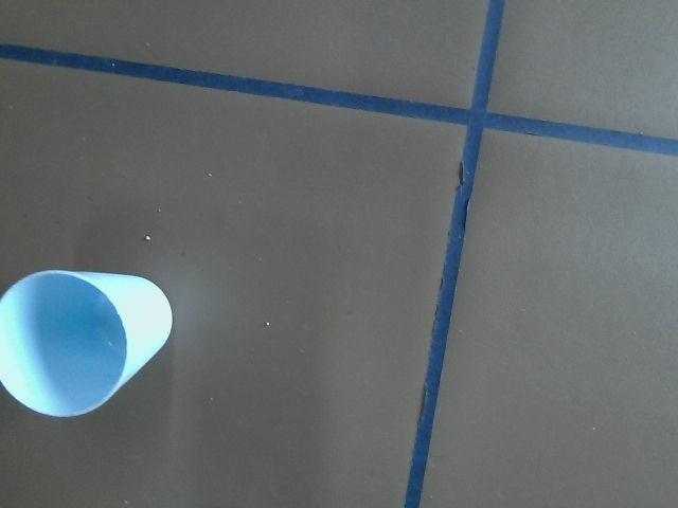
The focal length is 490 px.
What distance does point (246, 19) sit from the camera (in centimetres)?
32.3

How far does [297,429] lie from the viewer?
13.20 inches

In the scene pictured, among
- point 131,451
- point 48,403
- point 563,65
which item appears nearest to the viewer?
point 48,403

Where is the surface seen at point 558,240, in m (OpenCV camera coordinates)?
(0.142, -0.008, 0.319)

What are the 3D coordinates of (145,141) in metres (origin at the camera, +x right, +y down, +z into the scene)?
(-0.132, -0.075, 0.332)

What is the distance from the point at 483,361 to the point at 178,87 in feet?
0.900

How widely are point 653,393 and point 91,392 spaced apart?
346 millimetres

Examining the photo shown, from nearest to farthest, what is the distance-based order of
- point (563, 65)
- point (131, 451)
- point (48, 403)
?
point (48, 403)
point (563, 65)
point (131, 451)

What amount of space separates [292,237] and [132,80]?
151 mm

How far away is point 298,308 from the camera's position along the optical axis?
33.1 centimetres

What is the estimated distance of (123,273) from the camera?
337 mm

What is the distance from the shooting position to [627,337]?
0.319 meters

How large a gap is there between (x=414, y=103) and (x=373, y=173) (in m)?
0.053

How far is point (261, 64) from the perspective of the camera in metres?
0.324

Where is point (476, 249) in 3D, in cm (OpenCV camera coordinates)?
(8.9, -0.2, 32.2)

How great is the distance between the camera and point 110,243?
0.337 metres

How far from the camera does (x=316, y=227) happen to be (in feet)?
1.075

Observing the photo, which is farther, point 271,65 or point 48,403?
point 271,65

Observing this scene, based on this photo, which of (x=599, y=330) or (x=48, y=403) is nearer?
(x=48, y=403)

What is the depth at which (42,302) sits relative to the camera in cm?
28.3

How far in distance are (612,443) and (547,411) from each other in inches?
1.90

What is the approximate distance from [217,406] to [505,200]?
239 millimetres
